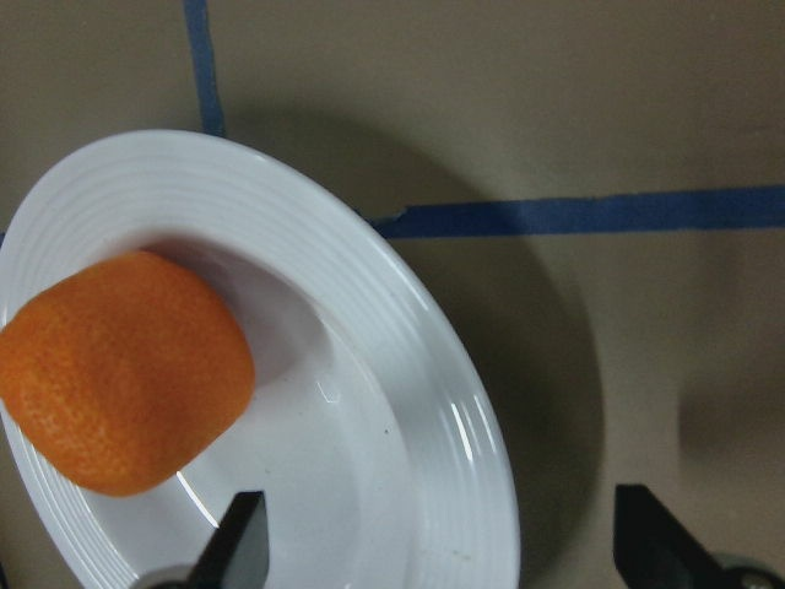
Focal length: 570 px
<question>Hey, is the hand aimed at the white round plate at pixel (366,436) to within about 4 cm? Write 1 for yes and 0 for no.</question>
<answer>1</answer>
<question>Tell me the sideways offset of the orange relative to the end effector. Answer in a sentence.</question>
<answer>That's 8.7 cm left.</answer>
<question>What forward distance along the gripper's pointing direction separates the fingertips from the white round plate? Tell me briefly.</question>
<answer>About 3.5 cm along the axis.</answer>
